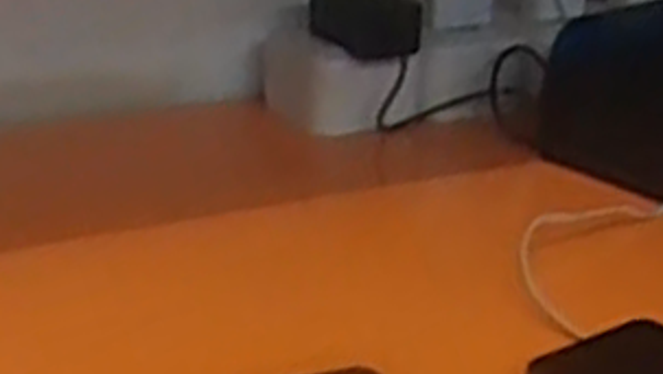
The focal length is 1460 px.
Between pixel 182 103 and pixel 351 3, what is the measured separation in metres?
0.129

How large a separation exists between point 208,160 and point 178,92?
0.152 feet

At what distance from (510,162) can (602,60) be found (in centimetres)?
8.2

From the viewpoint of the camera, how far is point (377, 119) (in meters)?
0.877

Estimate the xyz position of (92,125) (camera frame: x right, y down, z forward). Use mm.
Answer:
(-144, -37, 898)

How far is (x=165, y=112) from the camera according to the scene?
2.994ft

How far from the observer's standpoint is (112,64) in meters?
0.901

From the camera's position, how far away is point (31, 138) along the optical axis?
891 mm

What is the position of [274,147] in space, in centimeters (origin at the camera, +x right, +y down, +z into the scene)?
(-3.5, -2.4, 91.6)

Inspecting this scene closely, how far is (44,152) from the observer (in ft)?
2.932

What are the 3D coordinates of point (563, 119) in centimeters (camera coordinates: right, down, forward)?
(13.7, -4.0, 86.5)

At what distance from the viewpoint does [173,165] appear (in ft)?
2.984

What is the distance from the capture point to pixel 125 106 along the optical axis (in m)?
0.908

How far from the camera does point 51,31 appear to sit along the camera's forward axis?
886 millimetres

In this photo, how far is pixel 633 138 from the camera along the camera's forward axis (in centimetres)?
82.9
